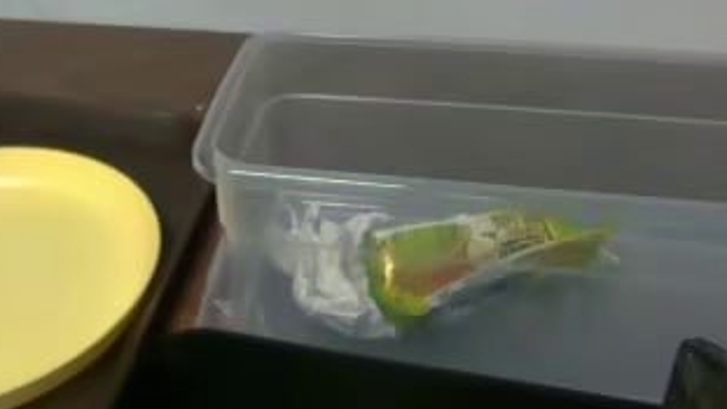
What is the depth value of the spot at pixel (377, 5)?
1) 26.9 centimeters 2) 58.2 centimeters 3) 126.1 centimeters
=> 2
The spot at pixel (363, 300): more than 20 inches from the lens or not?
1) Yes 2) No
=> 2
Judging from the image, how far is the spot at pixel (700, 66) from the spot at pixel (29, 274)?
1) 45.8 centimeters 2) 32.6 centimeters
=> 2
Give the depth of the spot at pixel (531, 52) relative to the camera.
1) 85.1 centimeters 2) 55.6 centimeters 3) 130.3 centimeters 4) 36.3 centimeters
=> 4
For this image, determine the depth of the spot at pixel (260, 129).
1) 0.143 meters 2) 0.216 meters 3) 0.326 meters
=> 3
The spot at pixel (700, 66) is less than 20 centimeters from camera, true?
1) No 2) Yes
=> 1
